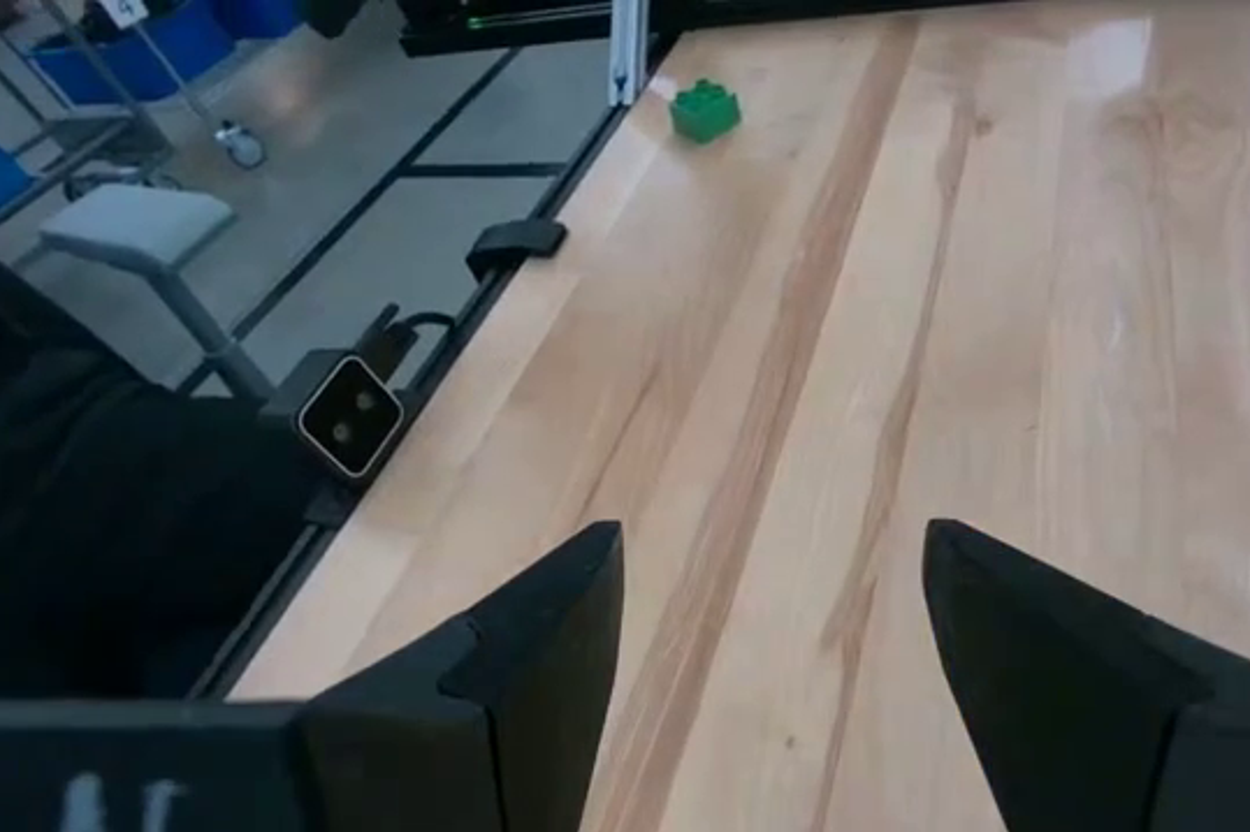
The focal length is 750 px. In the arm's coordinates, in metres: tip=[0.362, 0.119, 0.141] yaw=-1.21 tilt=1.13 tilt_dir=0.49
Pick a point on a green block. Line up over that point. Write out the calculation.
Green block: pixel (703, 107)
Where the gripper would land: (870, 825)
Offset right in the image ≈ -0.034 m
Offset up in the image ≈ 0.394 m
Image right, in the arm's axes = (cos(yaw), sin(yaw)) = (cos(-1.21), sin(-1.21)) = (0.353, -0.936)
Image up, in the arm's axes = (-sin(yaw), cos(yaw)) = (0.936, 0.353)
Move = offset right × image right + offset up × image up = -0.034 × (0.353, -0.936) + 0.394 × (0.936, 0.353) = (0.357, 0.171) m
Goal = tip + move = (0.362, 0.119) + (0.357, 0.171) = (0.719, 0.290) m
Length of the move = √(0.357² + 0.171²) = 0.396 m
Lined up already (within 0.02 m)? 0.396 ≥ 0.02, so no
